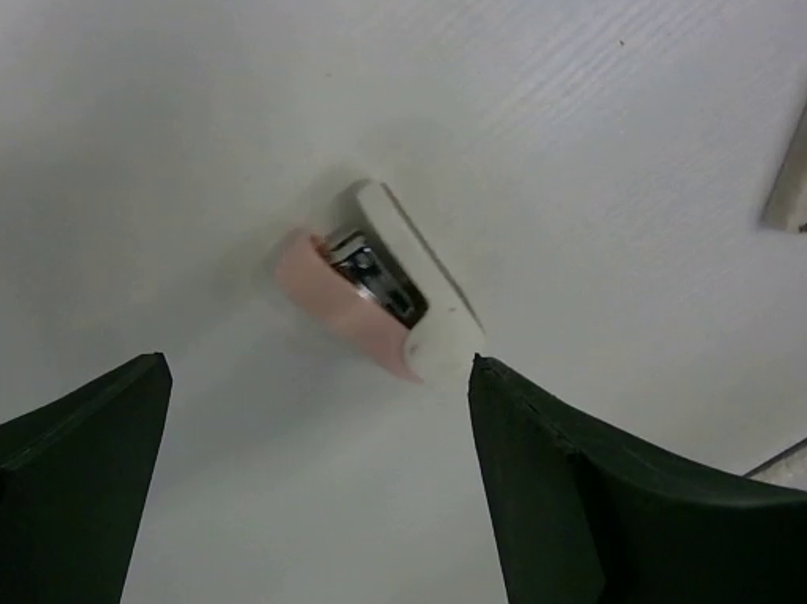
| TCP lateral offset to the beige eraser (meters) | right: 0.159 |
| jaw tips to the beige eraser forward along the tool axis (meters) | 0.069 |
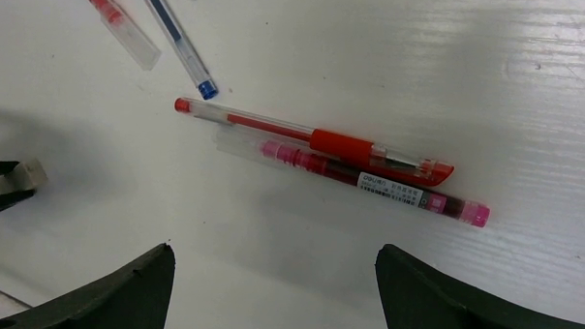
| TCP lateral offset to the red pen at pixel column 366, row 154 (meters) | right: 0.042 |
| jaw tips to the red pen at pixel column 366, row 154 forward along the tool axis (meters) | 0.048 |
